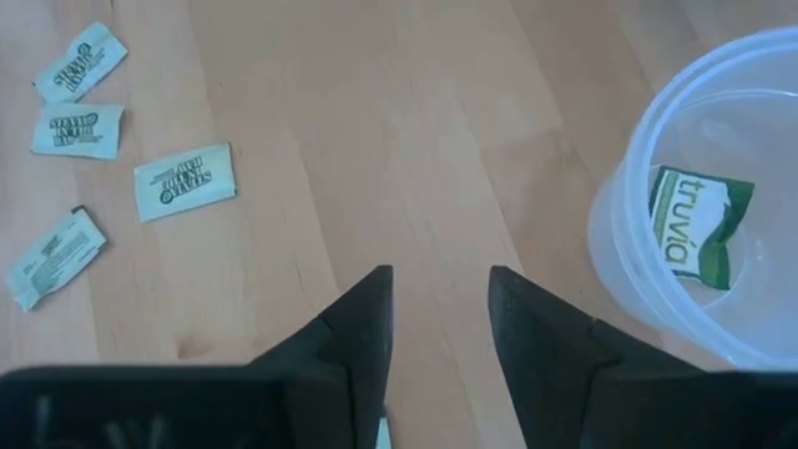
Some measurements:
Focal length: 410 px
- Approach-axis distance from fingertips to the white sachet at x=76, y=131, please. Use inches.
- Around 6.4 inches to go.
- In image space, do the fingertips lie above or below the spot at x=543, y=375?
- In the image, the fingertips are above the spot at x=543, y=375.
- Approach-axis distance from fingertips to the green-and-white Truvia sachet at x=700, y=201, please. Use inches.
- Around 3.3 inches to go.
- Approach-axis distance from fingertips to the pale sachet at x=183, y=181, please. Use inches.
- Around 5.3 inches to go.
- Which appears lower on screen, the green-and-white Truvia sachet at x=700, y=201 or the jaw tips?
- In the frame, the jaw tips appear lower than the green-and-white Truvia sachet at x=700, y=201.
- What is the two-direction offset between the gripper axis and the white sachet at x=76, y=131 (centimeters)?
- To line the gripper up with the white sachet at x=76, y=131 in its own frame, it should move 21.4 centimeters left and 2.1 centimeters up.
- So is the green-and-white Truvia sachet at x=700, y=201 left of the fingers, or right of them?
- The answer is right.
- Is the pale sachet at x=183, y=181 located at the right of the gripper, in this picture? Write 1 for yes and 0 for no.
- 0
